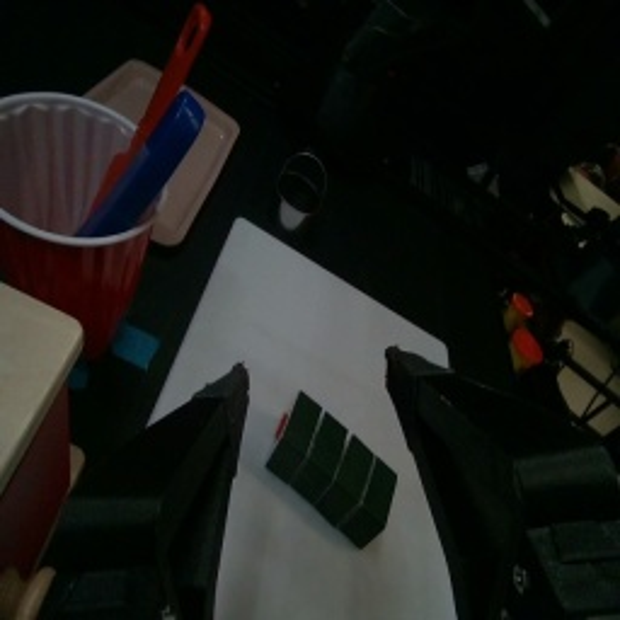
[request] From the camera, how far is the white board @ (x=291, y=316)? No need to be exact. Tell me briefly.
[reply] Maybe 364 mm.
[request] From the camera, how far is pixel (x=383, y=335)? No need to be exact. Tell me briefly.
[reply] Maybe 406 mm.
[request] From the camera, how far is pixel (x=151, y=529)? No need to be exact. Tell me briefly.
[reply] Maybe 69 mm.
[request] From the camera, how far is pixel (x=371, y=228)? No need to be exact. Tell me briefly.
[reply] Maybe 491 mm.
[request] From the camera, how far is pixel (x=371, y=558)? No need to be exact. Tell me briefly.
[reply] Maybe 284 mm.
[request] From the camera, how far is pixel (x=78, y=580)? No need to be exact. Tell me briefly.
[reply] Maybe 69 mm.
[request] Please tell me the depth of pixel (x=410, y=248) as seen from the camera. No need to be exact. Answer in a sentence.
[reply] It's 509 mm away.
[request] What's the depth of pixel (x=265, y=320) in this frame? No need to be exact. Tell me briefly.
[reply] 348 mm or so.
